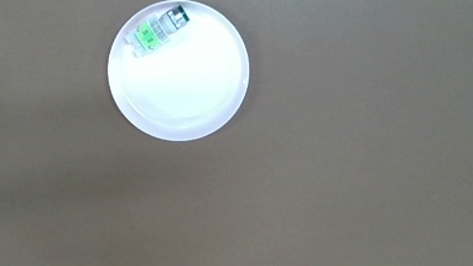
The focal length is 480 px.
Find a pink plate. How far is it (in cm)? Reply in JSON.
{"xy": [178, 71], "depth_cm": 64.2}
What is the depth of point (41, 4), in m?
0.634
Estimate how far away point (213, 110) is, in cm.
64.7
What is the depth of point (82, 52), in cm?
64.4
